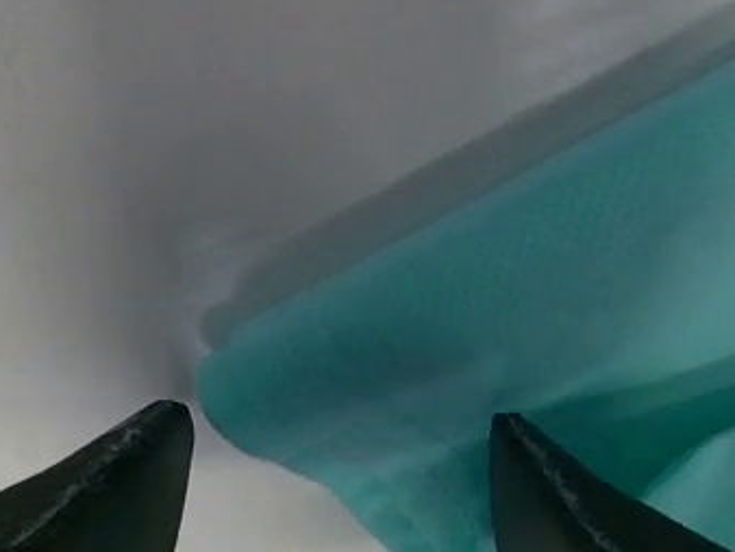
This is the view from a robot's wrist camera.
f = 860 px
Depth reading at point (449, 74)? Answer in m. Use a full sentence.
From the lens, point (449, 74) is about 0.122 meters away.
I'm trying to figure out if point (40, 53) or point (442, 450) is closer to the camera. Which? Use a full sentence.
Depth-wise, of point (40, 53) and point (442, 450), the nearer is point (40, 53).
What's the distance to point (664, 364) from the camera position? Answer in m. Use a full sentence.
Measured from the camera, point (664, 364) is 0.136 meters away.
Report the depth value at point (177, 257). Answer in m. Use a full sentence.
From the lens, point (177, 257) is about 0.138 meters away.
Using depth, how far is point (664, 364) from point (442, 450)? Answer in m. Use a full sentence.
The distance of point (664, 364) from point (442, 450) is about 0.040 meters.
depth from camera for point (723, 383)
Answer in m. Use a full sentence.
Point (723, 383) sits 0.138 meters from the camera.
